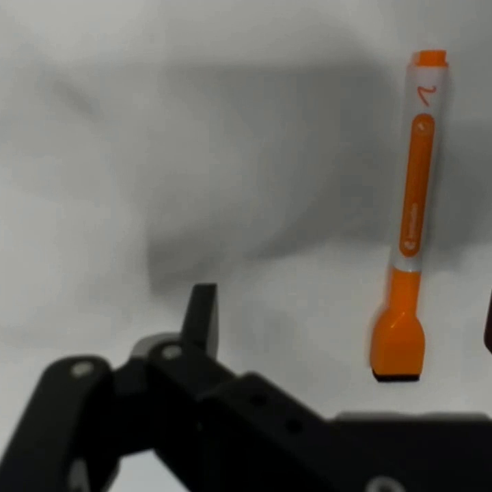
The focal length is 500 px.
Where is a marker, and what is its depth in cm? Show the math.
Position in the image: (397, 337)
Edge pixels: (394, 380), (430, 51)
Span in the image = √((430 − 394)² + (380 − 51)²) = 331 px
Physical span ≈ 12.7 cm
Distance from the camera = focal length × physical span ÷ span in the image = 500 × 12.7 ÷ 331 = 19.2 cm
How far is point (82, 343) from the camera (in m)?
0.208
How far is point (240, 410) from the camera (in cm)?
8.8
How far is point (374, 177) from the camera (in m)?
0.189
